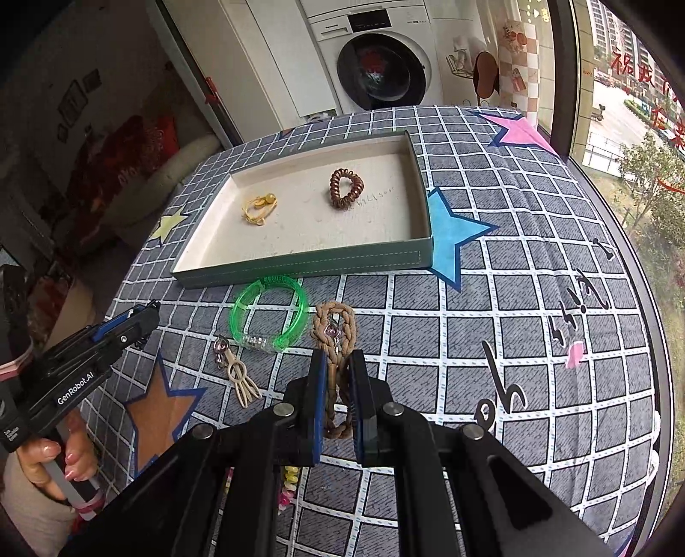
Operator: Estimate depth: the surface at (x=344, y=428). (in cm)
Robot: 11.2 centimetres
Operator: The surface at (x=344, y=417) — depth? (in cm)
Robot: 17.0 centimetres
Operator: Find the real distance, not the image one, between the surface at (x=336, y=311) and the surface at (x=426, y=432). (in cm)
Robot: 8.5 centimetres
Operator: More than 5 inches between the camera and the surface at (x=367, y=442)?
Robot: No
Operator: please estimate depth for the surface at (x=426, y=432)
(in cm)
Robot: 6.5 centimetres
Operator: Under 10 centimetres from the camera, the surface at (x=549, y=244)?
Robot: No
